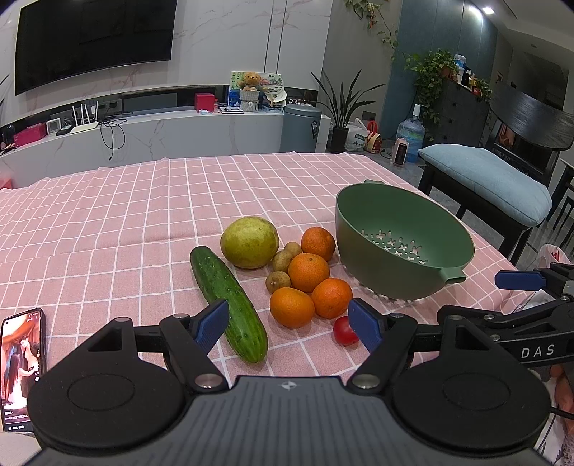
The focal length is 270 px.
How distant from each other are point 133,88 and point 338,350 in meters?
1.973

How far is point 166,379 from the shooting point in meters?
0.056

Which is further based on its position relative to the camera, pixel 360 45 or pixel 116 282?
pixel 360 45

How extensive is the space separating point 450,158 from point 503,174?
18.1 cm

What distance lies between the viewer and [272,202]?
0.470 m

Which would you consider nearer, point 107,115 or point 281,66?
point 107,115

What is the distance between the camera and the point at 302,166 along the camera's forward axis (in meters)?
0.637

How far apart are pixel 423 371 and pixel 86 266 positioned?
0.376 metres

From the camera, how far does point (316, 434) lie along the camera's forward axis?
0.144ft

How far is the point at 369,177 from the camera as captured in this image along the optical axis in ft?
2.099

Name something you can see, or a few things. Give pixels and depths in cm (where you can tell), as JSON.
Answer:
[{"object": "cucumber", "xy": [230, 298]}, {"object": "phone", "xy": [22, 366]}, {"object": "big yellow-green fruit", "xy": [249, 242], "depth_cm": 29.3}]

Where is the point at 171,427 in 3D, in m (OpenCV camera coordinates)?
(-0.025, 0.040, 0.043)

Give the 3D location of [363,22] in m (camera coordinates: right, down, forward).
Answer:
(0.639, -1.853, 1.660)

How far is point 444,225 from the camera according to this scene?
1.147 feet

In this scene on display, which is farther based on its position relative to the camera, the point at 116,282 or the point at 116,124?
the point at 116,124

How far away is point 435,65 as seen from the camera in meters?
1.918

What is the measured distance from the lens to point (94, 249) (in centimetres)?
30.9

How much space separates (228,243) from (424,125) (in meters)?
2.755
